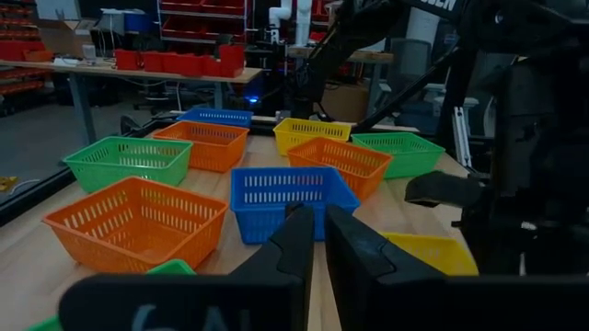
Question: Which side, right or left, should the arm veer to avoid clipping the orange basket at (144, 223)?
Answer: right

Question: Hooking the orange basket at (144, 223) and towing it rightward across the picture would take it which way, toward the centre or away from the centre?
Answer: toward the centre

